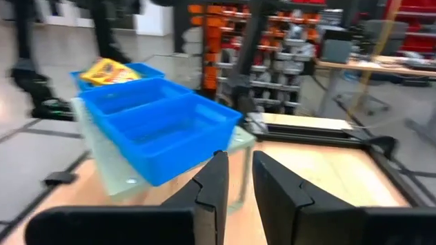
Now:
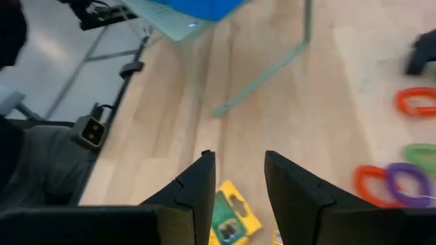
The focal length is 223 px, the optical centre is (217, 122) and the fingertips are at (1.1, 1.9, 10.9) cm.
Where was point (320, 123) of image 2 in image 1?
out of view
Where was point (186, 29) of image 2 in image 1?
[122, 185]
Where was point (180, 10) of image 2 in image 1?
[126, 157]
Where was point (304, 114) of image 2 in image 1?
out of view
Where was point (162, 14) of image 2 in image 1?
[107, 150]
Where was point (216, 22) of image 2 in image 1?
[155, 186]
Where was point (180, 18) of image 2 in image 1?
[123, 167]
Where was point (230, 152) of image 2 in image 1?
out of view
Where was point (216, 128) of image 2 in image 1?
out of view
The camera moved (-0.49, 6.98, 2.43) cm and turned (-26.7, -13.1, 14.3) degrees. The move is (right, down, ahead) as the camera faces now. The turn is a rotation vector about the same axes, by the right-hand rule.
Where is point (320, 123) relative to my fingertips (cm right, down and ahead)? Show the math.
Match in image 1: out of view, so can't triangulate
Estimated depth ≈ 30.9 cm
Right of the camera = (x − centre x) × depth / focal length = (320 − 217) × 30.9 / 223 = 14.3 cm
Down from the camera = (y − centre y) × depth / focal length = (123 − 122) × 30.9 / 223 = 0.1 cm
From the fingertips = (right, down, depth) − fingertips = (14.3, 0.1, 30.9) − (1.1, 1.9, 10.9) = (13.2, -1.8, 20.0) cm
Between the fingers? no
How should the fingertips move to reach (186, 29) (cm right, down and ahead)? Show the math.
Match in image 1: (122, 185)
Lens distortion: small
Corrected for the turn = (122, 185) rotated by (26.7, 13.1, -14.3) degrees = (184, 92)
Shift in y = 92 − 29 = 63 px
Pixels from centre = 92 − 122 = -30 px
Depth = (focal length × move down − pixels from centre × move ahead) / shift = (223 × 6.98 − (-30) × 2.43) / 63 = (1556.54 − (-72.9)) / 63 = 1629.44 / 63 = 25.9 cm
Right of the camera = (x − centre x) × depth / focal length = (186 − 217) × 25.9 / 223 = -3.6 cm
Down from the camera = (y − centre y) × depth / focal length = (29 − 122) × 25.9 / 223 = -10.8 cm
From the fingertips = (right, down, depth) − fingertips = (-3.6, -10.8, 25.9) − (1.1, 1.9, 10.9) = (-4.7, -12.7, 15.0) cm
Between the fingers? no
